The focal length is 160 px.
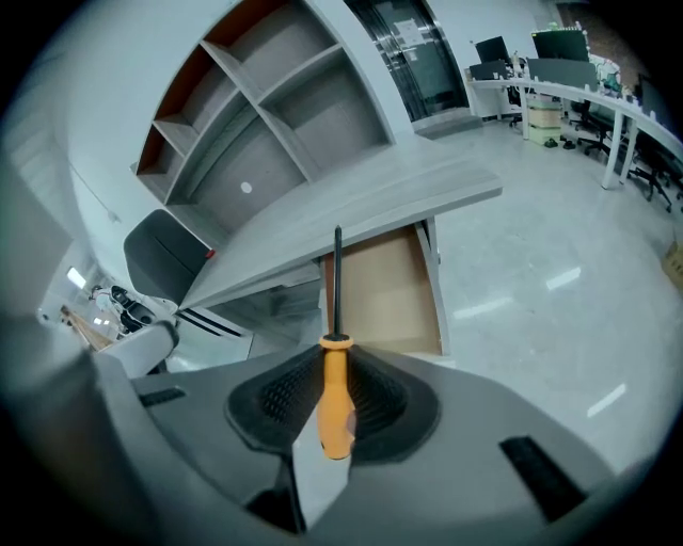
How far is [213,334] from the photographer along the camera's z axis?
1019 millimetres

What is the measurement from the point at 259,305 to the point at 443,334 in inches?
34.41

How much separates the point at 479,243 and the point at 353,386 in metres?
1.104

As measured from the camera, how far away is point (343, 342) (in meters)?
0.104

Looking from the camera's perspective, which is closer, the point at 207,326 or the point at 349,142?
the point at 349,142

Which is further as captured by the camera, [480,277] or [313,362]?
[480,277]

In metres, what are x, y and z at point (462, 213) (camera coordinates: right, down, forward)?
(0.876, -0.394, 0.962)

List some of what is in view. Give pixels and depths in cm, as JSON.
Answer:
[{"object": "black shaft", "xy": [337, 279], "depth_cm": 11.7}, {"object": "open wooden drawer", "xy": [380, 291], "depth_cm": 30.2}, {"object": "orange handle", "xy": [333, 401], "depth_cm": 10.2}]

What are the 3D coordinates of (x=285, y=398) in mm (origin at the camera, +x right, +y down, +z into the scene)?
(-27, 64, 64)

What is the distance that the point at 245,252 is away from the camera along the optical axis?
39.1 cm

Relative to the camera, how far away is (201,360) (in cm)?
101.7

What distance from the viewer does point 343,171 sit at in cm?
38.8

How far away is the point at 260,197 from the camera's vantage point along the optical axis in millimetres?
616

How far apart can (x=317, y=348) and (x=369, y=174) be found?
1.022ft

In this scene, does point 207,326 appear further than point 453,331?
Yes

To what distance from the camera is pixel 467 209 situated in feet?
3.137

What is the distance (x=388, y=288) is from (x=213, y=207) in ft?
2.821

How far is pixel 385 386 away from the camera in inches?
2.53
